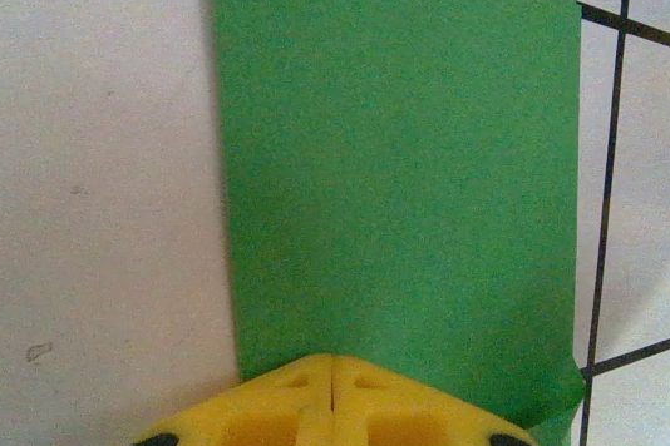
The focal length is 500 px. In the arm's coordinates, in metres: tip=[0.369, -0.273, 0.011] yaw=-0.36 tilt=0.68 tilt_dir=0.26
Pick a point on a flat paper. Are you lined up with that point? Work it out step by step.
Flat paper: pixel (397, 160)
Spot straight below the gripper: (323, 379)
Gap right in the image: about 0.016 m
Gap up in the image: about 0.041 m
Image right, in the arm's axes = (cos(yaw), sin(yaw)) = (cos(-0.36), sin(-0.36)) = (0.936, -0.352)
Image up, in the arm's axes = (-sin(yaw), cos(yaw)) = (0.352, 0.936)
Move = gap right * image right + gap up * image up = 0.016 * (0.936, -0.352) + 0.041 * (0.352, 0.936) = (0.029, 0.033) m
New position = tip + move = (0.369, -0.273) + (0.029, 0.033) = (0.398, -0.240) m
Length of the move = sqrt(0.029^2 + 0.033^2) = 0.044 m
Lined up (within 0.02 m)? 0.044 >= 0.02, so no
